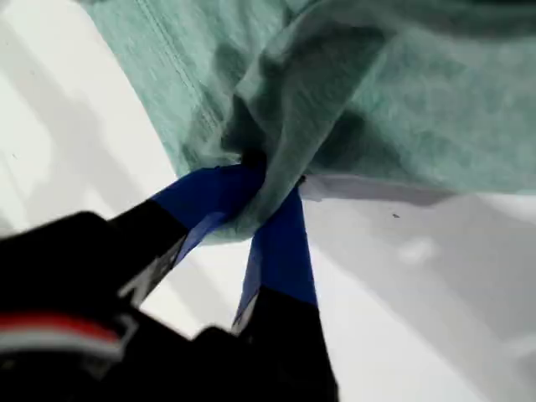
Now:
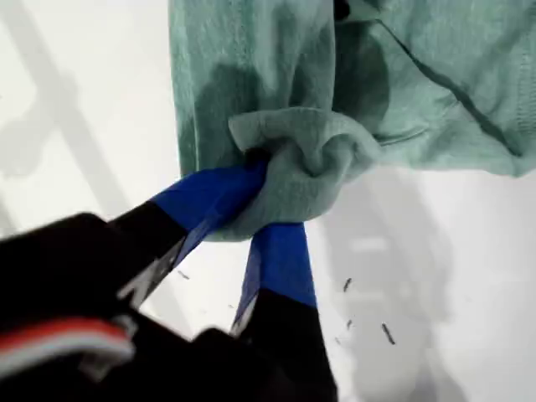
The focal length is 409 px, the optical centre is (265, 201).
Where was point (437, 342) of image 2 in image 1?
out of view
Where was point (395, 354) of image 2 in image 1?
out of view
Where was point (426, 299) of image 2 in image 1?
out of view
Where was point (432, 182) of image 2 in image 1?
out of view
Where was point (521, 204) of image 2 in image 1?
out of view
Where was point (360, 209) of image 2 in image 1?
out of view
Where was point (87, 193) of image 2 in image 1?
[162, 295]
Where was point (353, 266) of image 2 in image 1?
out of view
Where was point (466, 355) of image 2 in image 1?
out of view
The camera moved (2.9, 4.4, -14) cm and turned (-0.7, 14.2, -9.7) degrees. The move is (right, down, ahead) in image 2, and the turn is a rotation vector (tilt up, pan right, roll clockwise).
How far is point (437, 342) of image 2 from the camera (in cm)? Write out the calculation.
Match in image 1: out of view, so can't triangulate
Depth ≈ 24.7 cm
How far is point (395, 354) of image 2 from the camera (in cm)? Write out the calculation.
Match in image 1: out of view, so can't triangulate
Depth ≈ 26.9 cm
